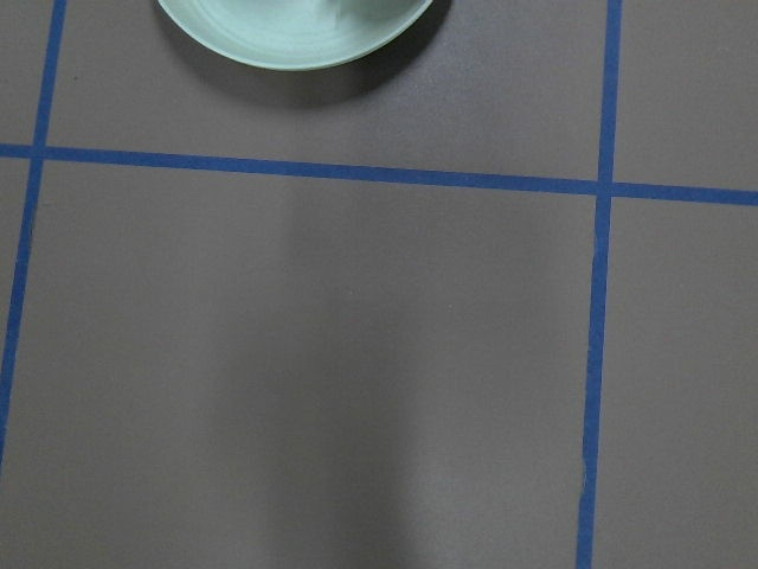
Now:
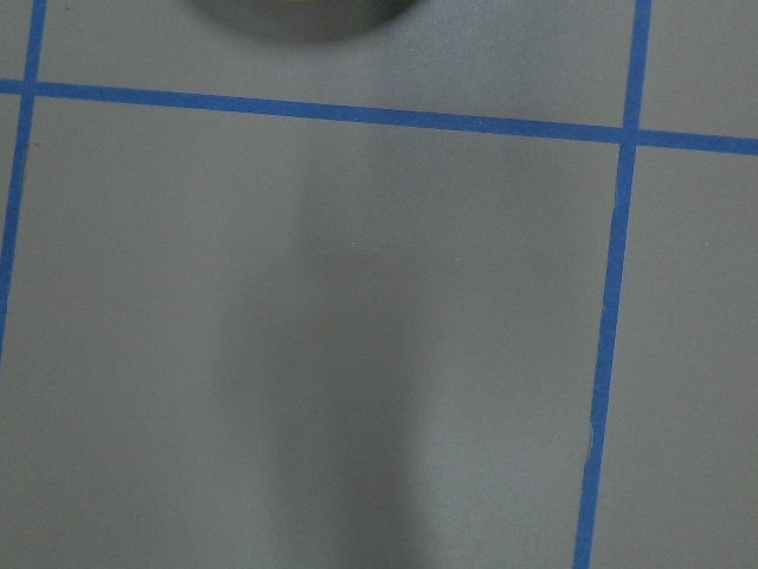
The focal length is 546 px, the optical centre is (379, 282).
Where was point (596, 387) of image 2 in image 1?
[585, 425]
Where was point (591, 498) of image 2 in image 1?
[586, 535]
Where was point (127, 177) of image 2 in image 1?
[132, 234]
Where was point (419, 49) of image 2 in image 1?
[407, 112]
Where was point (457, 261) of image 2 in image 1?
[449, 308]
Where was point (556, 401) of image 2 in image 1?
[548, 440]
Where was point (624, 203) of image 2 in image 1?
[603, 250]
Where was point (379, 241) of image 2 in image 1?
[374, 290]
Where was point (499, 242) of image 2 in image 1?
[487, 289]
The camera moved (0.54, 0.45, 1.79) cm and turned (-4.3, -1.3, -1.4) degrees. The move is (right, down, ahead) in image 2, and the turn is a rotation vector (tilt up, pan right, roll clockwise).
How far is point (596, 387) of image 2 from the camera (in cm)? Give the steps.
Match in image 1: (585, 425)
Lens distortion: small
With the camera's turn undone = (585, 425) rotated by (4.3, 1.3, 1.4) degrees = (593, 388)
Disparity in x = 593 − 596 = -3 px, too small to triangulate
Estimated depth ≈ 35.1 cm
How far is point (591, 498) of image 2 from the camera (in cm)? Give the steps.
Match in image 1: (586, 535)
Lens distortion: small
With the camera's turn undone = (586, 535) rotated by (4.3, 1.3, 1.4) degrees = (588, 494)
Disparity in y = 494 − 498 = -4 px, too small to triangulate
Estimated depth ≈ 35.1 cm
